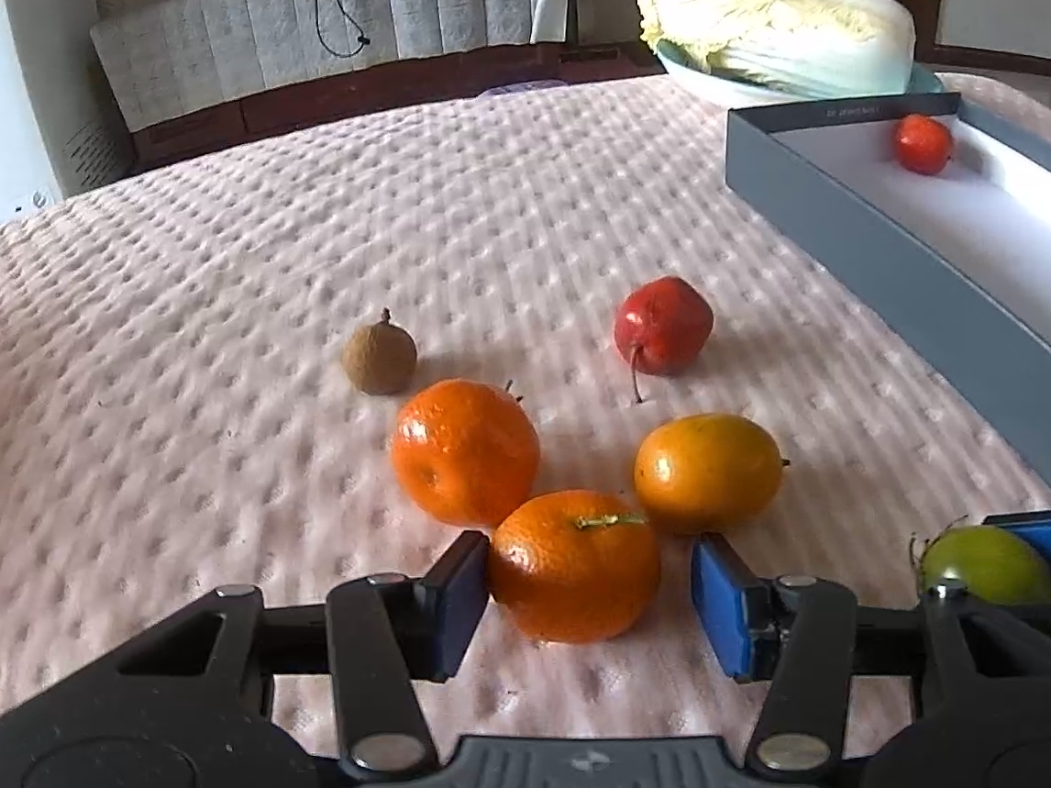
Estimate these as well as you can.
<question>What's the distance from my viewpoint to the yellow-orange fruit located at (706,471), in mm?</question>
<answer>about 169 mm</answer>
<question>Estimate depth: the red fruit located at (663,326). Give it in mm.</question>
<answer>about 217 mm</answer>
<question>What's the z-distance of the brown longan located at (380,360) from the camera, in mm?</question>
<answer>about 220 mm</answer>
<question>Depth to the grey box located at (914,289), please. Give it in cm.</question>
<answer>about 22.5 cm</answer>
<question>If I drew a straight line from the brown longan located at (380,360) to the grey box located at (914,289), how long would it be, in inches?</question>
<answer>about 7.4 in</answer>
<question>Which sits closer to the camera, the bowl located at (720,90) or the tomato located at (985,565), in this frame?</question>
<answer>the tomato</answer>
